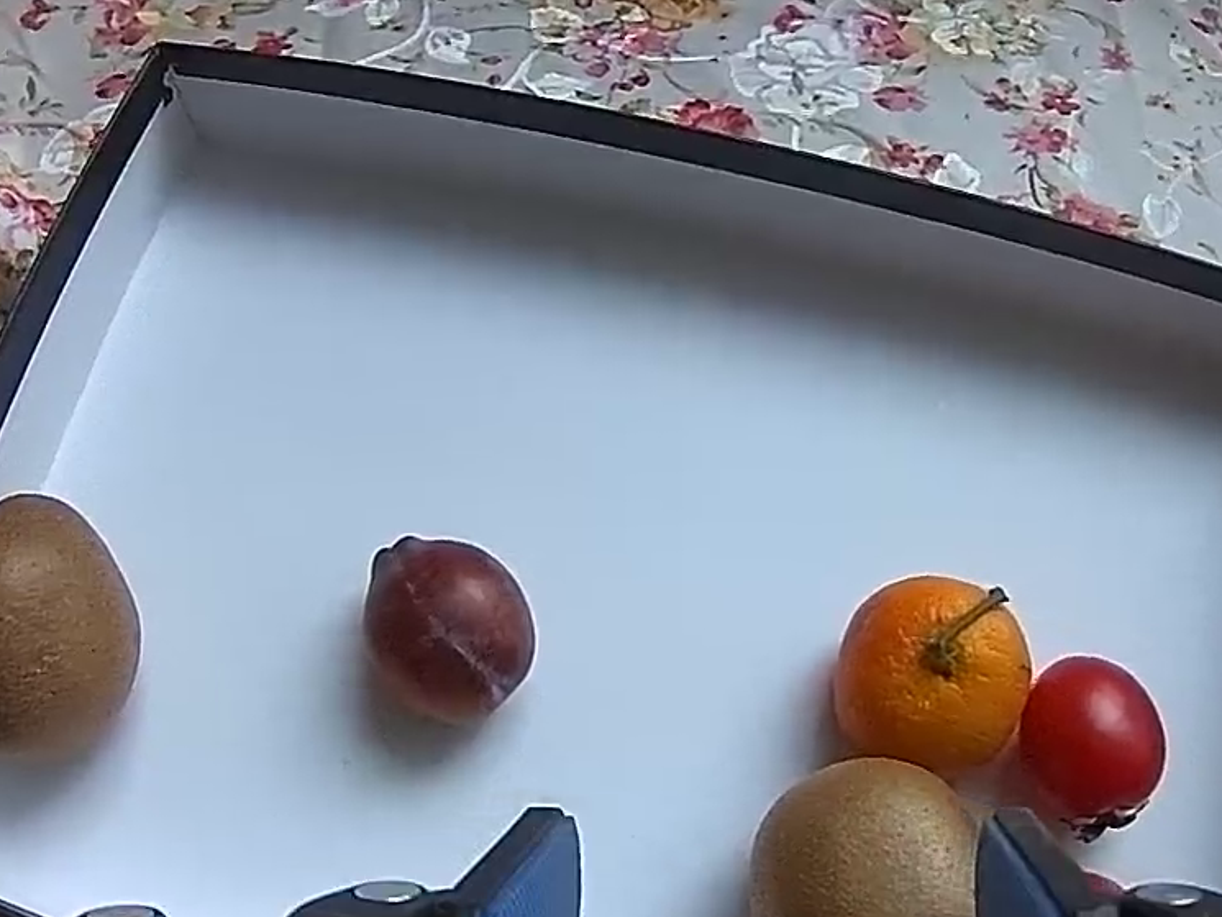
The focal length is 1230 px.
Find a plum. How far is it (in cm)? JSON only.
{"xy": [450, 627], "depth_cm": 24.4}
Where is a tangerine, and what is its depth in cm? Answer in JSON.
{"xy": [934, 673], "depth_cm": 25.3}
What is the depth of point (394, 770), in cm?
26.0
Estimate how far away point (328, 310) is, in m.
0.298
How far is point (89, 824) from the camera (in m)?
0.246
